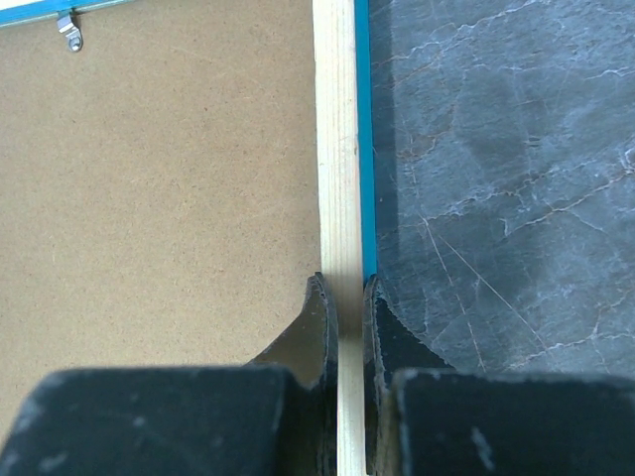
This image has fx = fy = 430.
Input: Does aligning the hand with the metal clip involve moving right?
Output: no
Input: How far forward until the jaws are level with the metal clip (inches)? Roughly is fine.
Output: 4 inches
